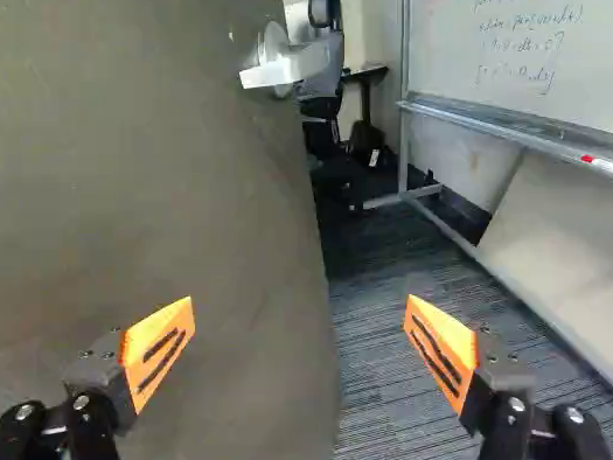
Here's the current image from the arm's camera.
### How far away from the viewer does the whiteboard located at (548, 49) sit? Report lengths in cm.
Approx. 77.9 cm

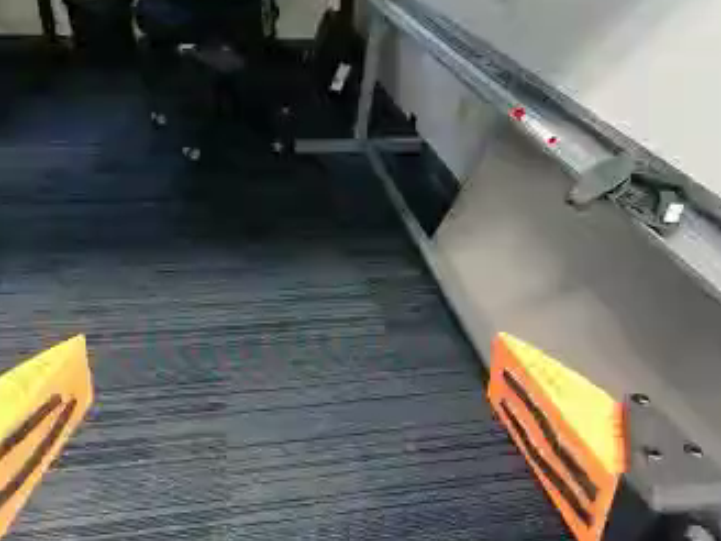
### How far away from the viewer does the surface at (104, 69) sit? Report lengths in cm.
Approx. 259.5 cm

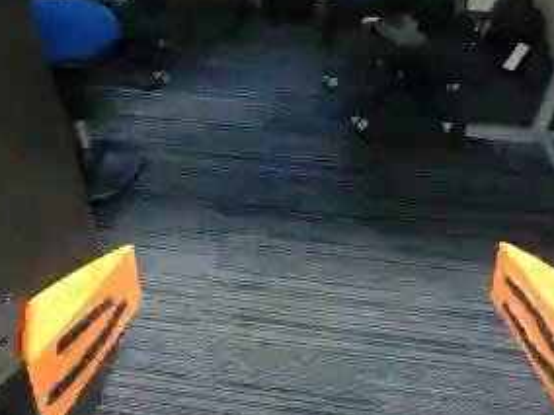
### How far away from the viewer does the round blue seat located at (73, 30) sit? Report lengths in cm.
Approx. 116.3 cm

